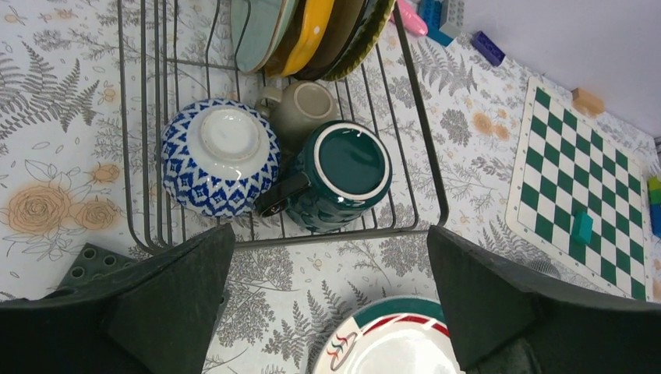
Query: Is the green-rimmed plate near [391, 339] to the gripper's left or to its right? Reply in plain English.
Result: I'm going with right.
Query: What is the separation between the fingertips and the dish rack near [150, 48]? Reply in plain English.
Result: 13.0 inches in a straight line.
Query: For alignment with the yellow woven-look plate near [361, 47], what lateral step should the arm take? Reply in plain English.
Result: Close to 1.2 inches to the right.
